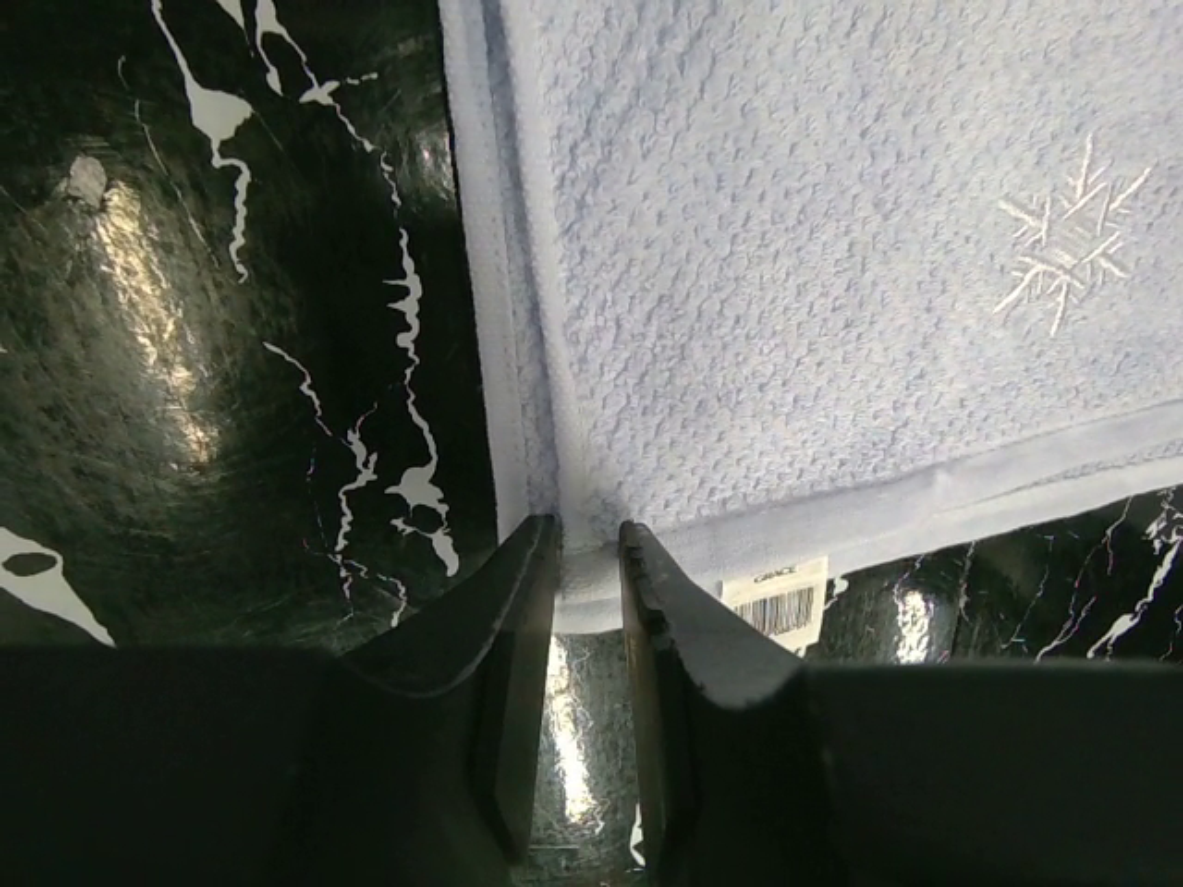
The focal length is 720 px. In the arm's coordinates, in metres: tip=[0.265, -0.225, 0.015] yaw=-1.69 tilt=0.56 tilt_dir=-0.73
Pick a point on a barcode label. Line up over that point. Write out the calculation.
Barcode label: pixel (779, 614)
Going straight down, the gripper lands at: (581, 537)
Offset right in the image ~ 0.055 m
Offset up in the image ~ -0.035 m
Image right, in the arm's axes = (cos(yaw), sin(yaw)) = (cos(-1.69), sin(-1.69)) = (-0.119, -0.993)
Image up, in the arm's axes = (-sin(yaw), cos(yaw)) = (0.993, -0.119)
Move = offset right * image right + offset up * image up = 0.055 * (-0.119, -0.993) + (-0.035) * (0.993, -0.119) = (-0.041, -0.050) m
Target = tip + move = (0.265, -0.225) + (-0.041, -0.050) = (0.224, -0.275) m
Distance to move = sqrt((-0.041)**2 + (-0.050)**2) = 0.065 m
Lined up before moving (within 0.02 m)? 0.065 >= 0.02, so no
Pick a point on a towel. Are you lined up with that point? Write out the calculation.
Towel: pixel (827, 268)
Going straight down, the gripper lands at: (581, 537)
Offset right in the image ~ 0.052 m
Offset up in the image ~ 0.054 m
Image right, in the arm's axes = (cos(yaw), sin(yaw)) = (cos(-1.69), sin(-1.69)) = (-0.119, -0.993)
Image up, in the arm's axes = (-sin(yaw), cos(yaw)) = (0.993, -0.119)
Move = offset right * image right + offset up * image up = 0.052 * (-0.119, -0.993) + 0.054 * (0.993, -0.119) = (0.047, -0.058) m
Target = tip + move = (0.265, -0.225) + (0.047, -0.058) = (0.312, -0.283) m
Distance to move = sqrt(0.047**2 + (-0.058)**2) = 0.075 m
Lined up (within 0.02 m)? 0.075 >= 0.02, so no
